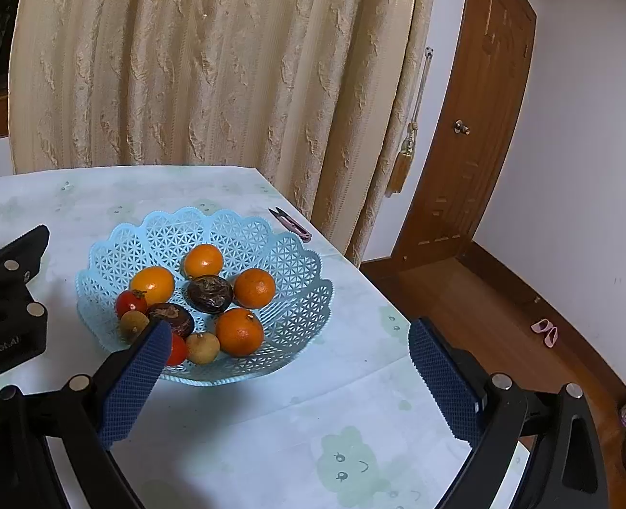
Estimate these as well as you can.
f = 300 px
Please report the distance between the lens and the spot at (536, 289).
67.5 inches.
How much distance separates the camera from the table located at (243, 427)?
7.0 inches.
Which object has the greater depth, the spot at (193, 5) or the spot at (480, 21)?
The spot at (480, 21).
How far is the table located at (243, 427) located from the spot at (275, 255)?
7.0 inches.
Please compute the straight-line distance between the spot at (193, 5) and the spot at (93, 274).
26.7 inches.
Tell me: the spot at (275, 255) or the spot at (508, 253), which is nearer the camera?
The spot at (275, 255).
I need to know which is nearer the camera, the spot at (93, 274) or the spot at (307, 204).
The spot at (93, 274).
